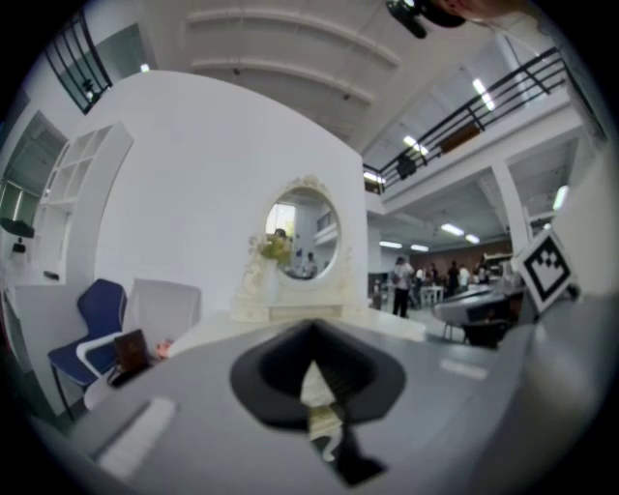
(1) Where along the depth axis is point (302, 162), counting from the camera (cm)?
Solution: 90.5 centimeters
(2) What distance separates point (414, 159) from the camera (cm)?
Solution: 265.6 centimeters
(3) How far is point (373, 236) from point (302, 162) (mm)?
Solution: 4210 millimeters
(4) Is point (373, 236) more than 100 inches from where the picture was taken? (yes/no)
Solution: yes
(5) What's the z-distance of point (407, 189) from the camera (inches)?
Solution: 99.2 inches
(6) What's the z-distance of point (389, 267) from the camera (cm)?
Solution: 505.8 centimeters
